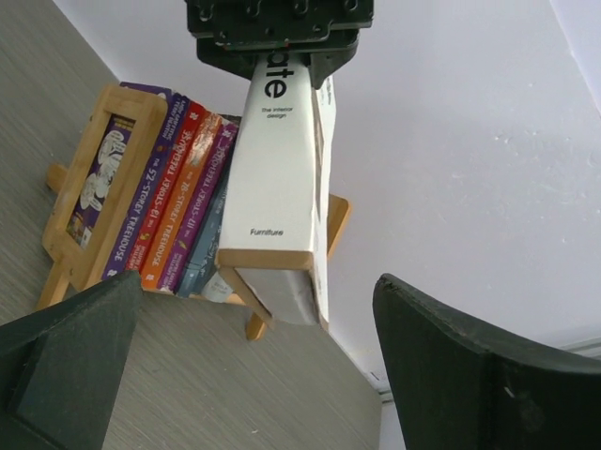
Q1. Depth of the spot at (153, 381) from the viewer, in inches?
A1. 20 inches.

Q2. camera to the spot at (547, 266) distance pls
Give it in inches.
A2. 29 inches.

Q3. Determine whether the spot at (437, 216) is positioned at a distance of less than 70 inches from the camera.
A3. Yes.

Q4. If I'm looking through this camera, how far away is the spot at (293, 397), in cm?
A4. 70 centimetres.

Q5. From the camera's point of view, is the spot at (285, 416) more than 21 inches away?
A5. Yes.

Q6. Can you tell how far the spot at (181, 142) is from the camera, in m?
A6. 0.39 metres.

